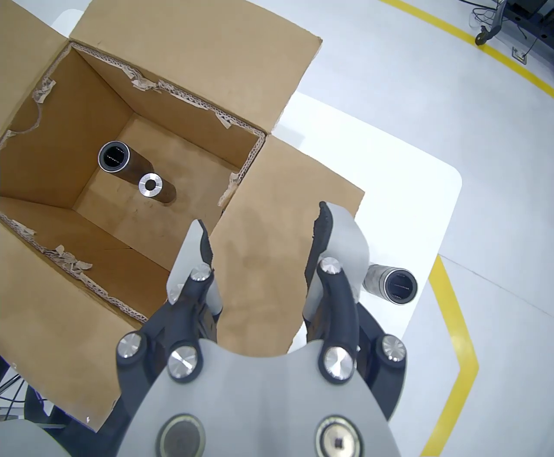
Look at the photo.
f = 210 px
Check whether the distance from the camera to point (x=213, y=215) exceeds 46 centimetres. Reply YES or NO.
NO
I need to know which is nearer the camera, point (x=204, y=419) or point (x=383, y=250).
point (x=204, y=419)
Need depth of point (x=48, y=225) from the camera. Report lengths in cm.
25.8 centimetres
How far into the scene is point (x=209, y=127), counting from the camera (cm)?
27.2 centimetres
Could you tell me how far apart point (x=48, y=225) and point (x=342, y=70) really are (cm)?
141.9 centimetres
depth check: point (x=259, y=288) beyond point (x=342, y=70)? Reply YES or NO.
NO
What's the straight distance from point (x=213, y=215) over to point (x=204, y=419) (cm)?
33.1 centimetres
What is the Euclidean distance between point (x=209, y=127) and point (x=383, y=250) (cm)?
34.3 centimetres
